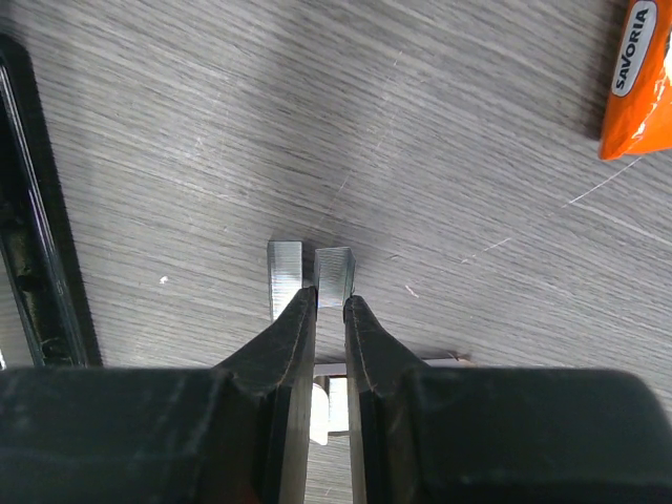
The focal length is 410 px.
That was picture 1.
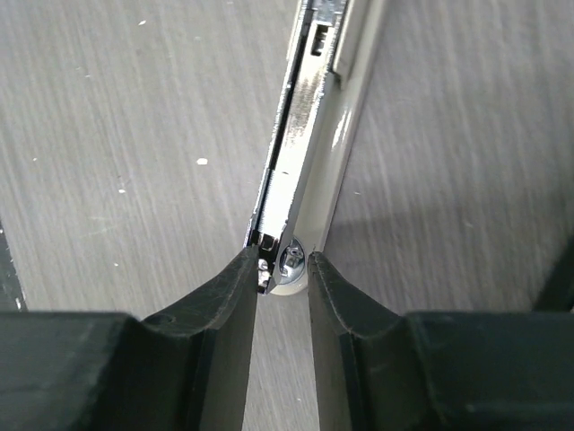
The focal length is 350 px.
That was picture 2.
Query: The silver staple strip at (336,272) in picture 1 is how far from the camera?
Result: 15.1 centimetres
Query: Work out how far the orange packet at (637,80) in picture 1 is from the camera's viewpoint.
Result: 11.2 centimetres
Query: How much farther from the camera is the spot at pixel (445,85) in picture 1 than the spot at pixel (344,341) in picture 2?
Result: 7.0 centimetres
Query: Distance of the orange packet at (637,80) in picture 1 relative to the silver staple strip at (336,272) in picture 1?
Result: 10.7 centimetres
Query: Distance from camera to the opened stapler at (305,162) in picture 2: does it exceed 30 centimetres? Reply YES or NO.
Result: NO
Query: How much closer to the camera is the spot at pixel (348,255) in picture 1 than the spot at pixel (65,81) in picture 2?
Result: 6.3 centimetres
